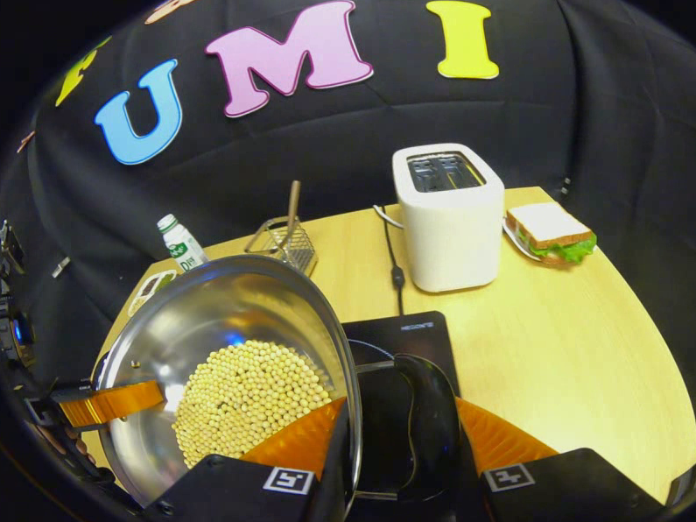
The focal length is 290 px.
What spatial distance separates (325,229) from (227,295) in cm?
41.6

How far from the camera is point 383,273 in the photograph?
0.454 metres

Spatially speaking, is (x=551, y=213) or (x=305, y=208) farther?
(x=305, y=208)

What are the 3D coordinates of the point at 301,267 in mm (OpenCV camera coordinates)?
(-80, 12, 480)

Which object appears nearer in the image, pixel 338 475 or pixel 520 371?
pixel 338 475

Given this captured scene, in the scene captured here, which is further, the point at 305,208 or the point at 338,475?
the point at 305,208

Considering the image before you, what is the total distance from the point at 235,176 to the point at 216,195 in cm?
9.1

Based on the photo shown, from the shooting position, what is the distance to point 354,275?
474mm

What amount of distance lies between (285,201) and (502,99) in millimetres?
677

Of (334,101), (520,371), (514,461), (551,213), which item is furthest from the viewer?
(334,101)

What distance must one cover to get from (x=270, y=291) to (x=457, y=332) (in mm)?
237

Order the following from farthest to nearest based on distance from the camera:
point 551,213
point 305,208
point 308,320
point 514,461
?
point 305,208, point 551,213, point 308,320, point 514,461

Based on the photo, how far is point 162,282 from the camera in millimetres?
639

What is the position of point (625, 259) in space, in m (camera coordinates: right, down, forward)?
(0.805, -0.023, 0.528)

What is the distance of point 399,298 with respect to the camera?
0.388 meters

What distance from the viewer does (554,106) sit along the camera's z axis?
20.92 inches

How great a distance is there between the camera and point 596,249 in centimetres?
33.0

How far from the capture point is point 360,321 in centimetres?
32.4

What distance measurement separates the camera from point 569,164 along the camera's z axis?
0.653 metres

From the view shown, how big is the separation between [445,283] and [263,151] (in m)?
0.593

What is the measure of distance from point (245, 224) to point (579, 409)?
89.2 centimetres

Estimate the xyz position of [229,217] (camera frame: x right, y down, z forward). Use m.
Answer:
(-0.361, -0.150, 0.795)

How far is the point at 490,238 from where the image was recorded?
0.993 feet
